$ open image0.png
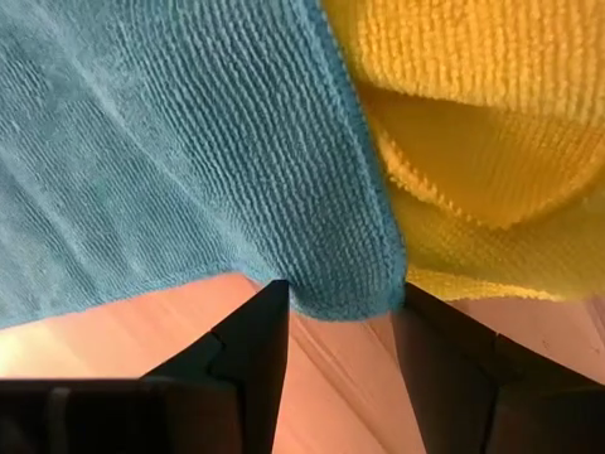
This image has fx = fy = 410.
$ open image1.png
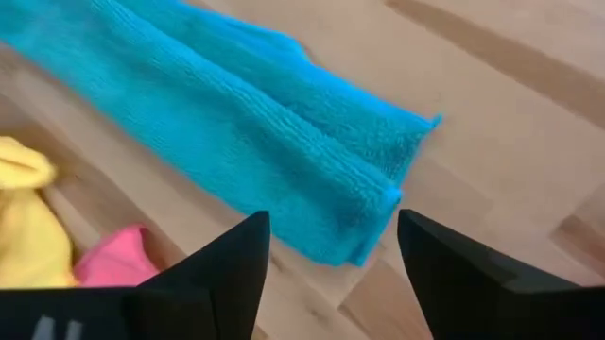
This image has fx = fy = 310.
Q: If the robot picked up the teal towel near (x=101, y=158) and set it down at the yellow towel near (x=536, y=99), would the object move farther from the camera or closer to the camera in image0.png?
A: closer
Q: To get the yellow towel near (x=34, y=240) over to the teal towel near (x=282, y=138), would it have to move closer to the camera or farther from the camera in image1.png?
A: closer
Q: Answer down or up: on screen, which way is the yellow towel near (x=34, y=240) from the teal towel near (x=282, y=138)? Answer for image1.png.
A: down
